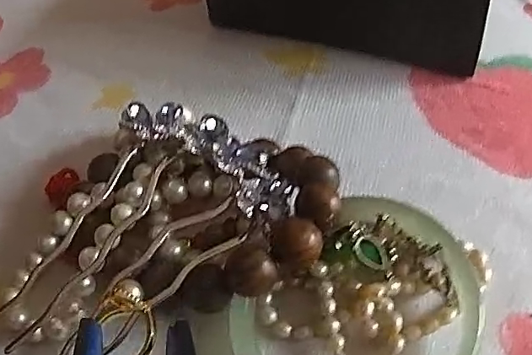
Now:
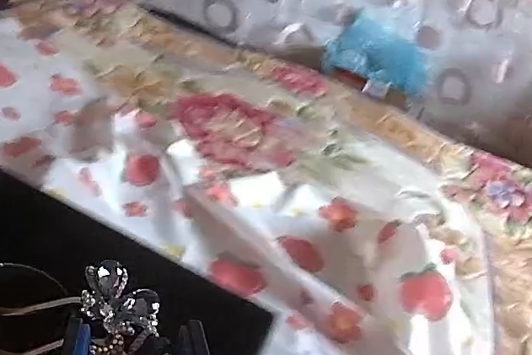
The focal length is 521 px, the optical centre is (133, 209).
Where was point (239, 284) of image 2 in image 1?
hidden
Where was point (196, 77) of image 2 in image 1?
out of view
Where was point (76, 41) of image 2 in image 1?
out of view
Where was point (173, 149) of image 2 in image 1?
out of view
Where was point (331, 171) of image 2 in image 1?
out of view
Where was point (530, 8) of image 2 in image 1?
out of view
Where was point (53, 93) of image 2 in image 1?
out of view
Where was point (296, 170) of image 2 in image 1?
out of view
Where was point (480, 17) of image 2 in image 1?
out of view
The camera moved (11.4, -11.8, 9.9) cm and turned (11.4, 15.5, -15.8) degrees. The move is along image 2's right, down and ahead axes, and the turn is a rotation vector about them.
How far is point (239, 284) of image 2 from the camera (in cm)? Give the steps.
In image 1: hidden, so can't triangulate
Depth ≈ 64.2 cm
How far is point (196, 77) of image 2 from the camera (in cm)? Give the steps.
In image 1: out of view, so can't triangulate
Depth ≈ 112.2 cm
